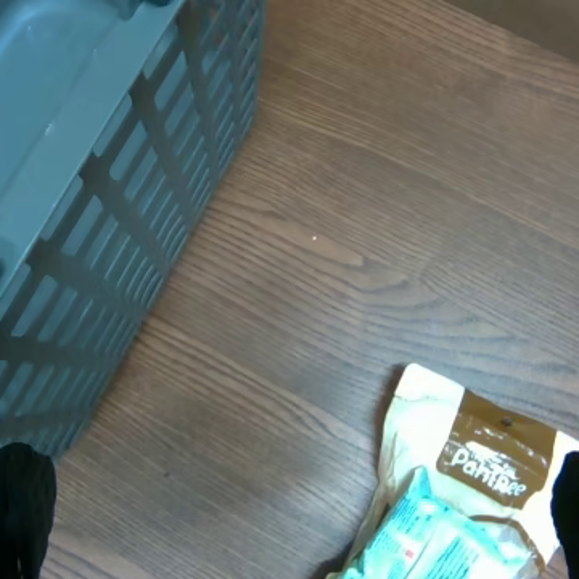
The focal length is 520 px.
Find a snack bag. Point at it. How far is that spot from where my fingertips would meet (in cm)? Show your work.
Where the fingertips would meet: pixel (292, 475), depth ≈ 9.5 cm
Snack bag: pixel (473, 457), depth ≈ 35.1 cm
Ahead = object depth − fingertip depth = 35.1 − 9.5 = 25.6 cm
Right of the fingertips ≈ 11.9 cm
Down from the fingertips ≈ 7.9 cm
Distance = √(ahead² + right² + down²) = √(25.6² + 11.9² + 7.9²) = 29.3 cm
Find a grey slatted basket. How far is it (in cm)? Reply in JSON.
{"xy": [15, 129], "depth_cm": 42.0}
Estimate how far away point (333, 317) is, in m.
0.414
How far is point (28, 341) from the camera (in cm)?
20.6
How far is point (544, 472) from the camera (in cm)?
34.9
